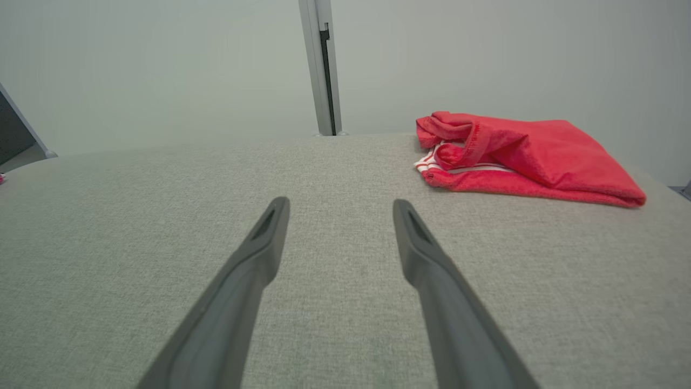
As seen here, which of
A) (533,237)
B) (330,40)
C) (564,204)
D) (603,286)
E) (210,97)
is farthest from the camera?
(210,97)

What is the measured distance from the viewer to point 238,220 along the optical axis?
0.253 metres

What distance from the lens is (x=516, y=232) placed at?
0.215 m

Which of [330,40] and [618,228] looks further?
[330,40]

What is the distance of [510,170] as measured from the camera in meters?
0.271

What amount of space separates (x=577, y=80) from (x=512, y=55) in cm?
16.8

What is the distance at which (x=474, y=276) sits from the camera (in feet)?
0.608

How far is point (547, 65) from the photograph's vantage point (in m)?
0.567

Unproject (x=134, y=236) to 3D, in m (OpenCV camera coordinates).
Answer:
(-0.200, 0.044, 0.247)

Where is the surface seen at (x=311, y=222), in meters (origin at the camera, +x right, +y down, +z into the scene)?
(-0.029, 0.029, 0.240)

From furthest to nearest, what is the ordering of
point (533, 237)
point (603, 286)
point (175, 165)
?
point (175, 165), point (533, 237), point (603, 286)

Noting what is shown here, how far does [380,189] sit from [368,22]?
458 millimetres

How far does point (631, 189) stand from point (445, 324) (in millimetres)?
290

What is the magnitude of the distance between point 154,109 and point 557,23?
99.2 cm

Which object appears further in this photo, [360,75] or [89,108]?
[89,108]

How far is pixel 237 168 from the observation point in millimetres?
343

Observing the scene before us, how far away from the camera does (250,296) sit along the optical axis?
0.068m

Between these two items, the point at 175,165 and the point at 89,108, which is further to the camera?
the point at 89,108

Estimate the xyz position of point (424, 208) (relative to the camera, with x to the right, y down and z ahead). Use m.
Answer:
(0.074, 0.016, 0.245)

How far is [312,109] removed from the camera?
26.68 inches

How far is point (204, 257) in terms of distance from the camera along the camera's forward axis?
21.7 centimetres

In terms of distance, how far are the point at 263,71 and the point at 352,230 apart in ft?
1.829

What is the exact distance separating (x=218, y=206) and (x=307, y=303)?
155 millimetres
